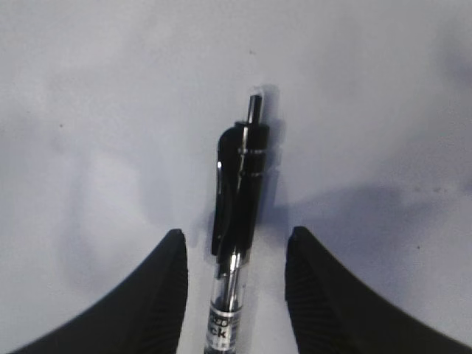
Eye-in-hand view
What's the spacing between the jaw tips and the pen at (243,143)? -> 0.032 meters
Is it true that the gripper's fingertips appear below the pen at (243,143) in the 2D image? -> yes
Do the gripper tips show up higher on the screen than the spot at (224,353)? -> yes
